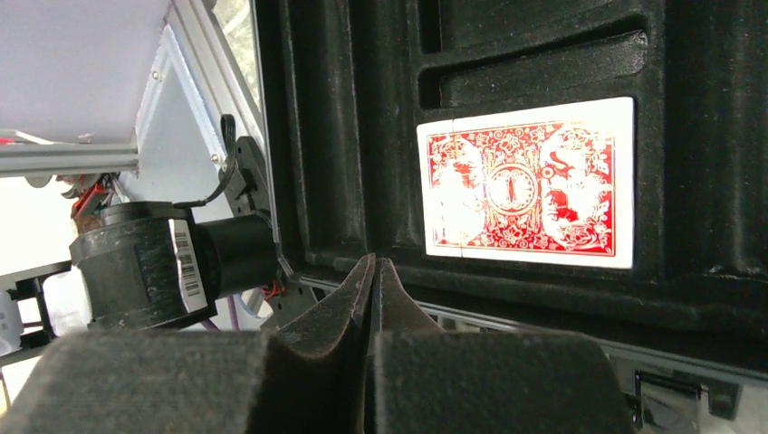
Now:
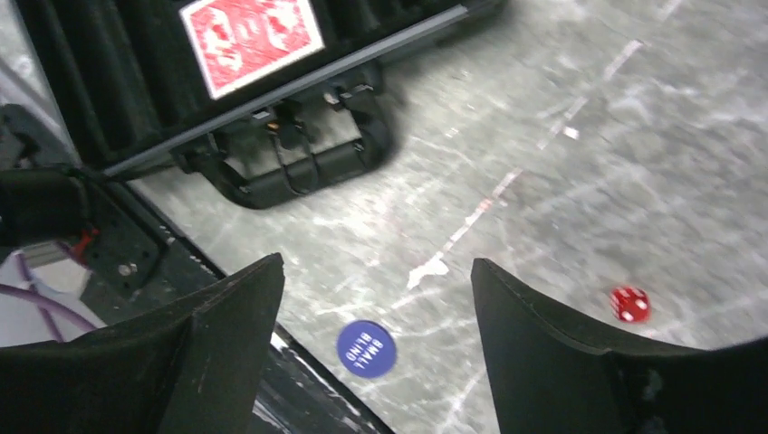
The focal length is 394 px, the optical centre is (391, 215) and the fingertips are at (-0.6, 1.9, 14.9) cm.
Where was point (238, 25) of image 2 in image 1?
[496, 178]
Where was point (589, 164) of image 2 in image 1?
out of view
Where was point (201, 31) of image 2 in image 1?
[438, 165]
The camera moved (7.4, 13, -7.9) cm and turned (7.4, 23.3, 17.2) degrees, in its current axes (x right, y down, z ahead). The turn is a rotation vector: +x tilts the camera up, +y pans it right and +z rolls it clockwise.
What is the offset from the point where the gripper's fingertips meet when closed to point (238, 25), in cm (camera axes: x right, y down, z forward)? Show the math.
Match in image 1: (496, 178)
Lens distortion: small
Corrected for the turn = (496, 178) rotated by (-7.4, -23.3, -17.2) degrees = (327, 224)
Shift in y = 224 - 25 = 199 px
Pixels from centre = 224 - 215 = 9 px
Depth = (focal length * move down - pixels from centre * move ahead) / shift = (394 * 13 - 9 * (-7.9)) / 199 = (5122 - (-71.1)) / 199 = 5193.1 / 199 = 26.1 cm
Right of the camera = (x - centre x) * depth / focal length = (238 - 391) * 26.1 / 394 = -10.1 cm
Down from the camera = (y - centre y) * depth / focal length = (25 - 215) * 26.1 / 394 = -12.6 cm
From the fingertips = (right, down, depth) - fingertips = (-10.1, -12.6, 26.1) - (-0.6, 1.9, 14.9) = (-9.5, -14.5, 11.2) cm
Between the fingers? no
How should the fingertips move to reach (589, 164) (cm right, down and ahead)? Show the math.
Match in image 1: out of view, so can't triangulate
Estimated depth ~ 24.6 cm
Right of the camera = (x - centre x) * depth / focal length = (589 - 391) * 24.6 / 394 = 12.4 cm
Down from the camera = (y - centre y) * depth / focal length = (164 - 215) * 24.6 / 394 = -3.2 cm
From the fingertips = (right, down, depth) - fingertips = (12.4, -3.2, 24.6) - (-0.6, 1.9, 14.9) = (13.0, -5.1, 9.7) cm
Between the fingers? no
